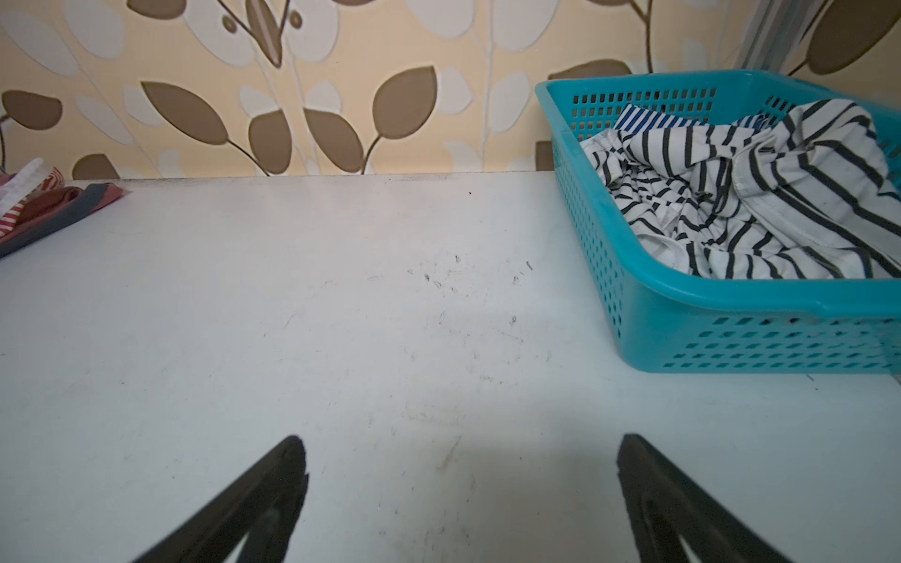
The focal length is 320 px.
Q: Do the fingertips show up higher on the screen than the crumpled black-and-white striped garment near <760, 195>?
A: Nope.
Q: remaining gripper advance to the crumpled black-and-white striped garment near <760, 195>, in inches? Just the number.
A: 8.1
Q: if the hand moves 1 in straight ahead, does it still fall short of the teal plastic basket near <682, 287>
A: Yep.
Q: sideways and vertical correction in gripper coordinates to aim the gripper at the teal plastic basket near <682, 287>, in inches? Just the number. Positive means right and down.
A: (3.7, -1.0)
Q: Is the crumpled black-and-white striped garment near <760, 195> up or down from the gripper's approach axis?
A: up
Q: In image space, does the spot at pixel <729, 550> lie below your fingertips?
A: Yep.
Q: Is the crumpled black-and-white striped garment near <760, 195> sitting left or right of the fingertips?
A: right
